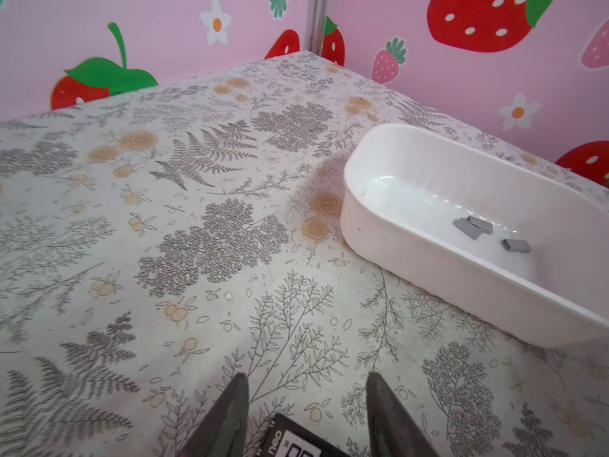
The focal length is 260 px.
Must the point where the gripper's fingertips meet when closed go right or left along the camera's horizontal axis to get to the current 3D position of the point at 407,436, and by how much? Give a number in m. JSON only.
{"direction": "right", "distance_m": 0.025}

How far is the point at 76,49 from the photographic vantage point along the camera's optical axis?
0.353 metres

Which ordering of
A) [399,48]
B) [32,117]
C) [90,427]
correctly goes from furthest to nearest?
[399,48], [32,117], [90,427]

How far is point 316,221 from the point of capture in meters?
0.271

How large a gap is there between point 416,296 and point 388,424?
0.181 metres

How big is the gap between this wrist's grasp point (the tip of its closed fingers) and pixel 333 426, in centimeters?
9.2

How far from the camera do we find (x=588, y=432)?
0.574 ft

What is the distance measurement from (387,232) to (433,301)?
3.28 inches

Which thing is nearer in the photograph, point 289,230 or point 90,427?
point 90,427

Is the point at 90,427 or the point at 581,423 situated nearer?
the point at 90,427

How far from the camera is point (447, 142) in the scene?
0.282 m

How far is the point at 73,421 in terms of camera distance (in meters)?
0.145

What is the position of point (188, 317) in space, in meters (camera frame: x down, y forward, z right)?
(0.062, 0.190, -0.086)

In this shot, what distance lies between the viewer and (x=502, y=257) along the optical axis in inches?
10.67

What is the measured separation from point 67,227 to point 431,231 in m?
0.353

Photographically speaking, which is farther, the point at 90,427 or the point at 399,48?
the point at 399,48

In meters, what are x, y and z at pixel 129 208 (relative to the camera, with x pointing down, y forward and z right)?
(-0.018, 0.251, -0.169)

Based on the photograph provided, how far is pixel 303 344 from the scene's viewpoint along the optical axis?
0.614ft

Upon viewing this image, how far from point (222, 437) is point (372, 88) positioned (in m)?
0.591

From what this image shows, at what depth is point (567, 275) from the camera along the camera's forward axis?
0.244 metres

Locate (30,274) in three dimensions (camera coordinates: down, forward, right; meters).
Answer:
(0.032, 0.197, -0.208)

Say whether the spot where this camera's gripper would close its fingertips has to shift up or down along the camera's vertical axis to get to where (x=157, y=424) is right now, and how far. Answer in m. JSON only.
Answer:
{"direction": "down", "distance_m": 0.054}

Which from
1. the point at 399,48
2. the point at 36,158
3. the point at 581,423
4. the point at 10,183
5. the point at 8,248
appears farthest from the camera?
the point at 399,48

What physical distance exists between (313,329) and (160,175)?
0.740 feet

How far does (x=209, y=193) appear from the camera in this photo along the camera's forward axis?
277 mm

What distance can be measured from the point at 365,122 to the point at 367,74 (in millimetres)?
280

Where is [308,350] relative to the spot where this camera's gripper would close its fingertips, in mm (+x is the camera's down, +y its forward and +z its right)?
(29, 93, 2)
